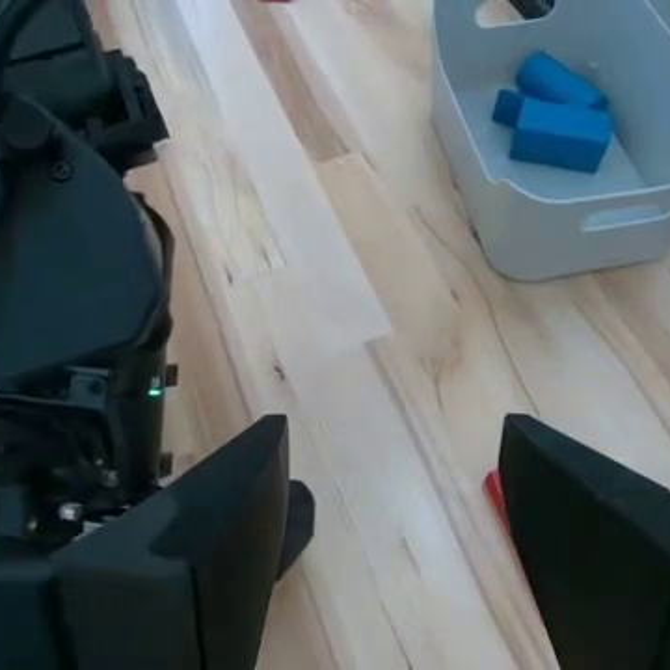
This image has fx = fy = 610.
the white bin near (564, 222) lateral offset relative to the gripper	0.109 m to the right
wrist-cam fingertip alignment to the cube near (507, 108)	0.108 m to the right, 0.059 m up
